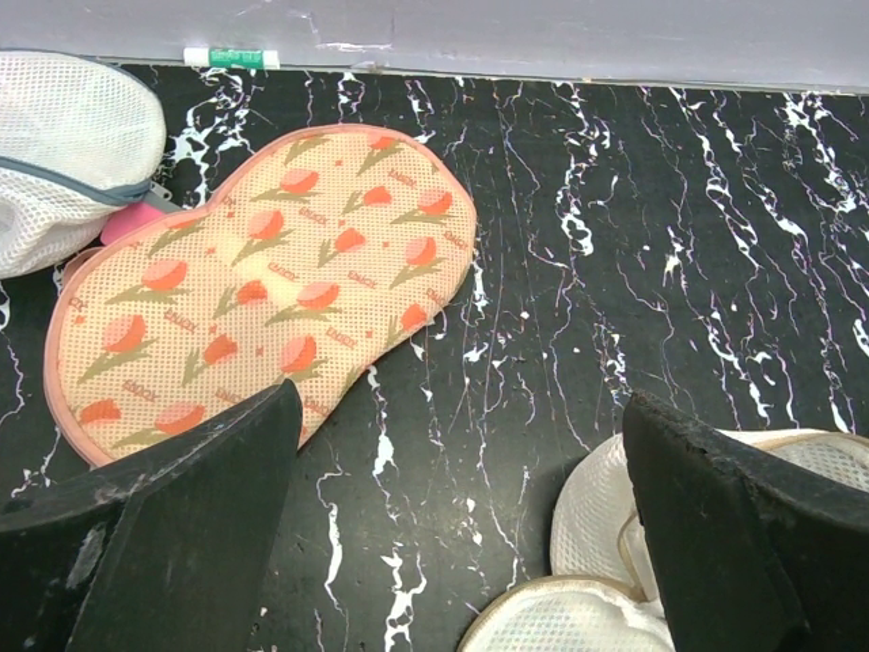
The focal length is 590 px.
- gripper lateral delta to the laundry bag at pixel <30, 125>: left: 317 millimeters
- fingertip plane to the laundry bag at pixel <30, 125>: 302 millimeters
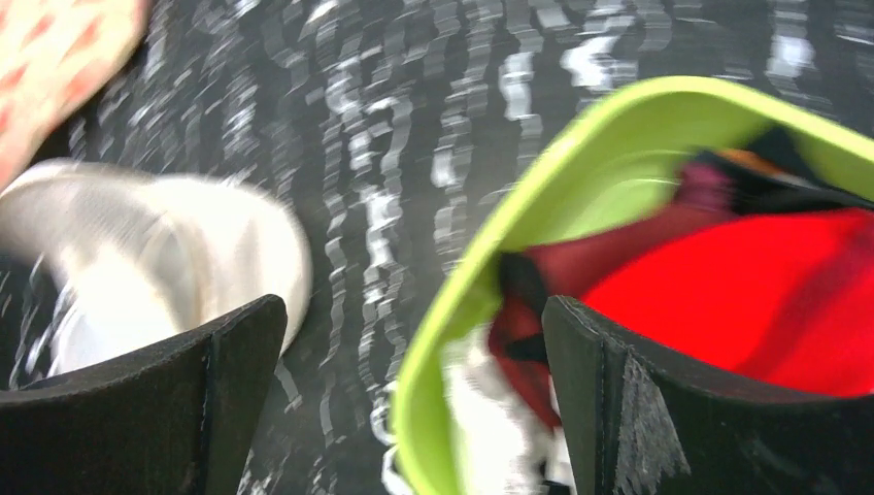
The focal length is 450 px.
- gripper lateral delta to the white garment at pixel <98, 224>: left: 186 millimeters
- fingertip plane to the white garment at pixel <98, 224>: 97 millimeters
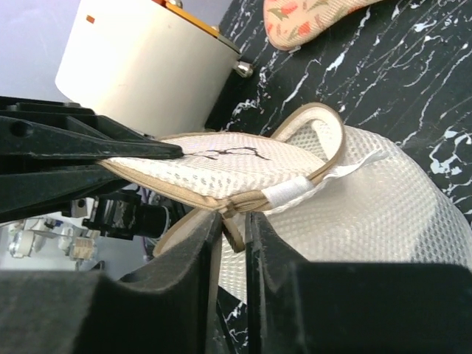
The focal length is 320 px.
- gripper lateral delta to the laundry bag at pixel <348, 198>: right: 67 millimeters
- fingertip plane to the laundry bag at pixel <348, 198>: 31 millimeters
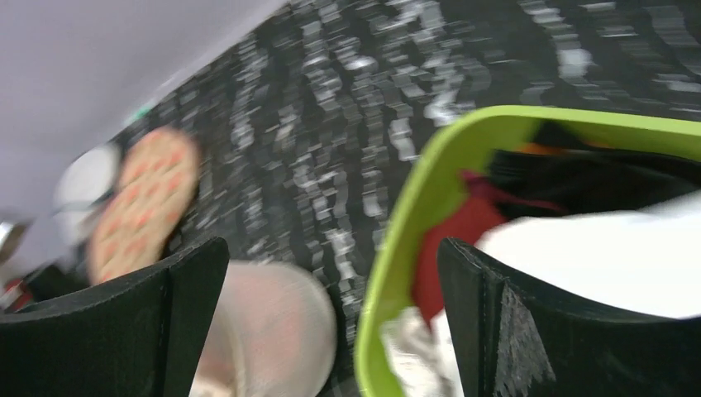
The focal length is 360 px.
- gripper lateral delta to the white garment at pixel <619, 256>: right: 160 millimeters
- fingertip plane to the white garment at pixel <619, 256>: 19 millimeters
